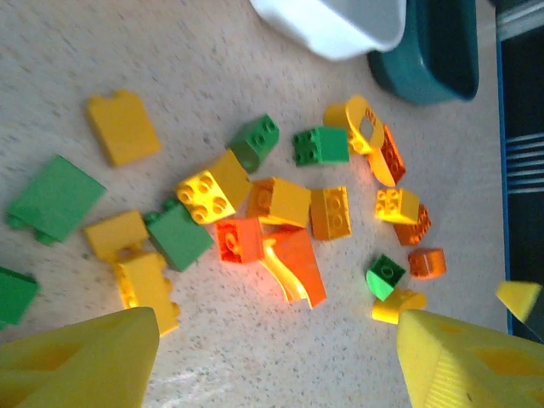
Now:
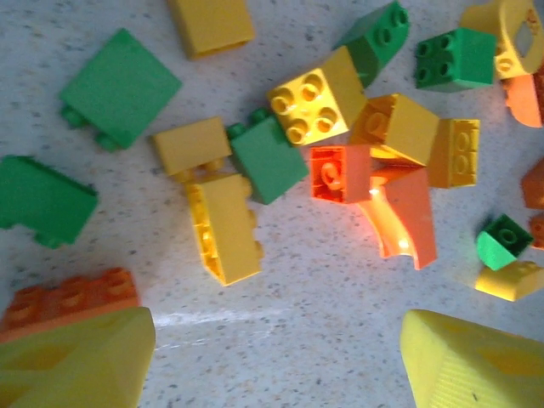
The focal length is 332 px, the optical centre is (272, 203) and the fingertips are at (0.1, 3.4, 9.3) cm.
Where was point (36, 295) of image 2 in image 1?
out of view
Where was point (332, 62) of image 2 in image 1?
[219, 164]
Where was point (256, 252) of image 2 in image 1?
[173, 312]
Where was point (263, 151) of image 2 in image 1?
[175, 231]
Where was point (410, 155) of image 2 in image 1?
[293, 220]
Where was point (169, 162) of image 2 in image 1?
[98, 248]
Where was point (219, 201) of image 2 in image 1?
[139, 275]
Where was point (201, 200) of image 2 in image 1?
[125, 275]
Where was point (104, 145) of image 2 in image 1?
[42, 241]
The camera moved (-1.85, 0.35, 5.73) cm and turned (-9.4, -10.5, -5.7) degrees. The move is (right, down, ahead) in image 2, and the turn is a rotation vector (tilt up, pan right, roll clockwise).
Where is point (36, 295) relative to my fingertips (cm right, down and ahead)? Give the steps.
Same point in image 1: out of view, so can't triangulate
Depth by eye ≈ 13.1 cm
Right of the camera = (x − centre x) × depth ÷ focal length = (36 − 272) × 13.1 ÷ 332 = -9.3 cm
Down from the camera = (y − centre y) × depth ÷ focal length = (295 − 203) × 13.1 ÷ 332 = 3.6 cm
Offset = (right, down, depth) − fingertips = (-9.3, 3.6, 13.1) − (0.1, 3.4, 9.3) = (-9.4, 0.2, 3.8) cm
Between the fingers? no
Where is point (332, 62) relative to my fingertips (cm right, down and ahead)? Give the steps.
Same point in image 1: (219, 164)
Lens distortion: small
Corrected for the turn = (219, 164) rotated by (9.4, 10.5, 5.7) degrees = (287, 106)
Parallax in x = 287 − 332 = -45 px
Pixels from centre = 287 − 272 = 15 px
Depth = (focal length × move right − pixels from centre × move ahead) ÷ parallax = (332 × (-1.85) − 15 × 5.73) ÷ (-45) = (-614.2 − 85.95) ÷ (-45) = -700.15 ÷ (-45) = 15.6 cm
Right of the camera = (x − centre x) × depth ÷ focal length = (332 − 272) × 15.6 ÷ 332 = 2.8 cm
Down from the camera = (y − centre y) × depth ÷ focal length = (62 − 203) × 15.6 ÷ 332 = -6.6 cm
Offset = (right, down, depth) − fingertips = (2.8, -6.6, 15.6) − (0.1, 3.4, 9.3) = (2.7, -10.0, 6.3) cm
Between the fingers? no
